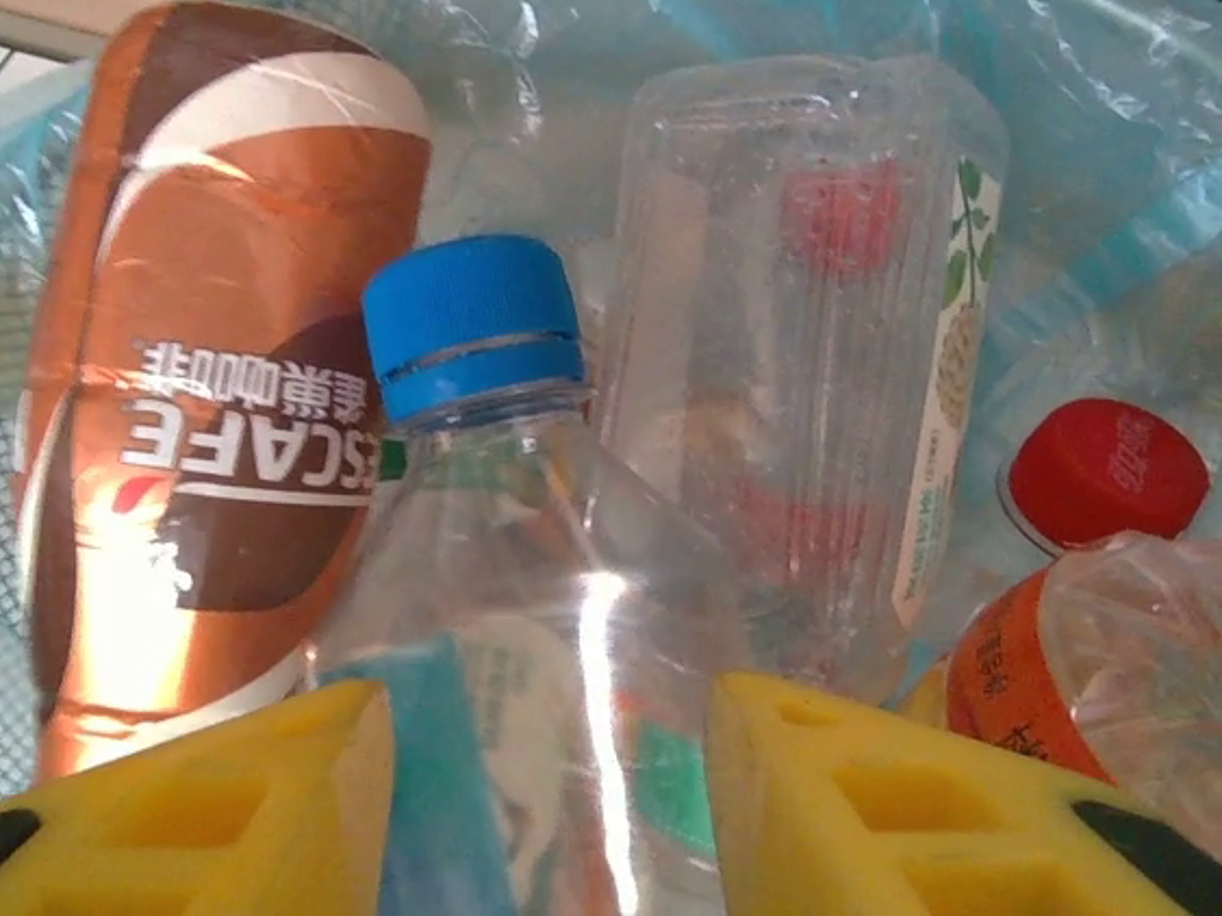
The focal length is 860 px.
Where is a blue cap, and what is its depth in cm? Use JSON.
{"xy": [452, 296], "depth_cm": 11.4}
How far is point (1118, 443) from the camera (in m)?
0.16
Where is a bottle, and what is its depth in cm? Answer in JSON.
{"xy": [1118, 704], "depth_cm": 11.3}
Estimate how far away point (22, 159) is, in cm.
15.2
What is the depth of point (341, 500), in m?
0.13
